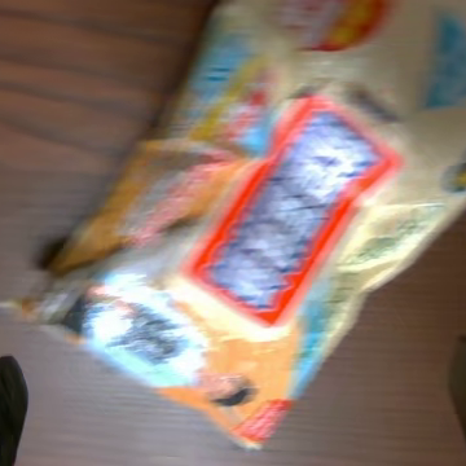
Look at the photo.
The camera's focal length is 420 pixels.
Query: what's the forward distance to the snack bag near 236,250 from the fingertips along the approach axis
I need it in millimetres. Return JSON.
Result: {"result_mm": 62}
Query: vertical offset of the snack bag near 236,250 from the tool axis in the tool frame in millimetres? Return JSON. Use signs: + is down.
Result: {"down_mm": -3}
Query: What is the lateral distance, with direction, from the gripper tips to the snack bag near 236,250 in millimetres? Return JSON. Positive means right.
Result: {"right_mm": 4}
